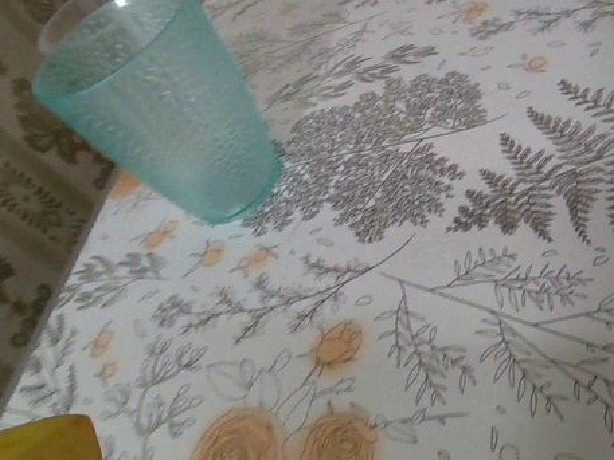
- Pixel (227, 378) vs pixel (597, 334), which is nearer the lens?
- Pixel (597, 334).
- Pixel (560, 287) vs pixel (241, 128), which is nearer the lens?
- Pixel (560, 287).
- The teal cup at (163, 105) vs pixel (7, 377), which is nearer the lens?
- The teal cup at (163, 105).
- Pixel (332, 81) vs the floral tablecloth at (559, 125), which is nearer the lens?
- The floral tablecloth at (559, 125).
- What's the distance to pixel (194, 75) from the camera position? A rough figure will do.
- ~214 millimetres.
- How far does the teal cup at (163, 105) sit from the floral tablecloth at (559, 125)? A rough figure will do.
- ~162 millimetres.
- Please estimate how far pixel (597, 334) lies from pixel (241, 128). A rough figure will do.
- ~168 millimetres.
